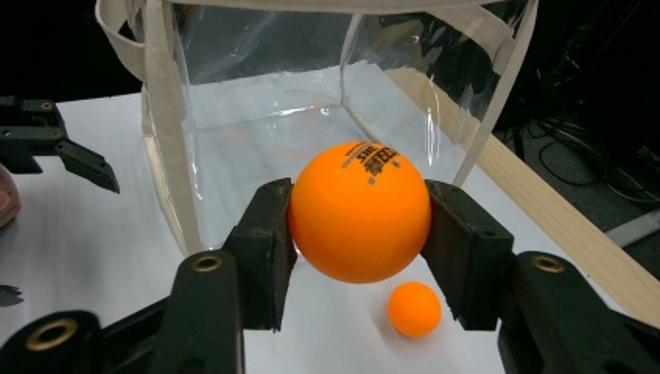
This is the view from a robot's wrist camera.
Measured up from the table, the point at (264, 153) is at 0.0 cm.
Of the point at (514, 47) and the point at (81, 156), the point at (81, 156) is lower.
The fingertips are 17.8 cm off the table.
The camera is 26.5 cm above the table.
